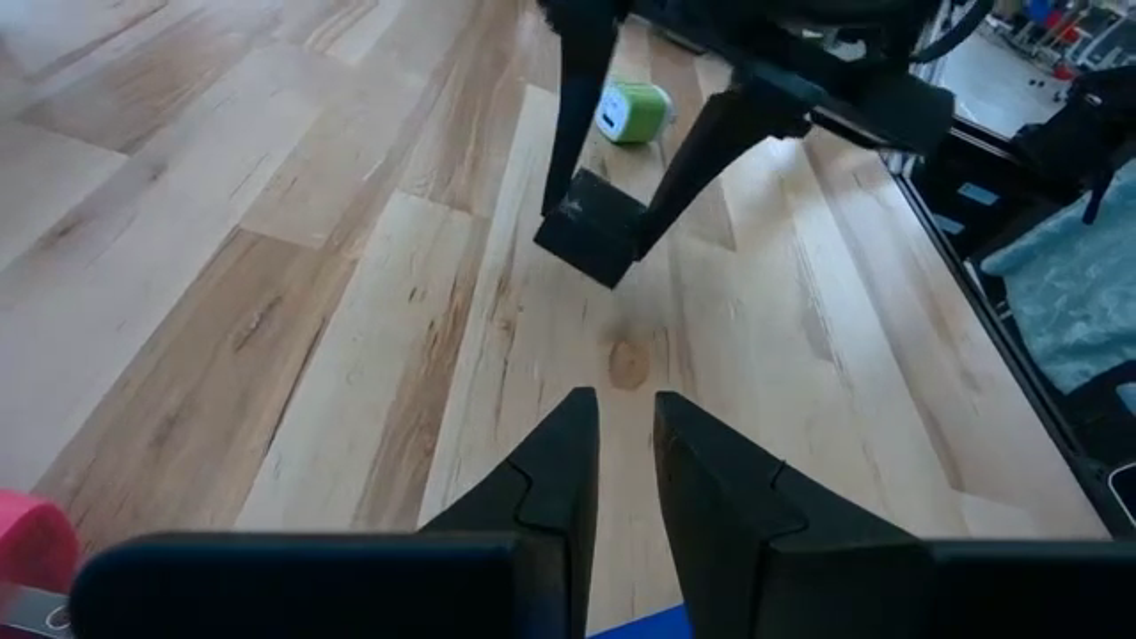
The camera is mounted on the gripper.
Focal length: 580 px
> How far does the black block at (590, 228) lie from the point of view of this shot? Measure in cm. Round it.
20 cm
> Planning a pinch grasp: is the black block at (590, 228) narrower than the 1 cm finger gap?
no
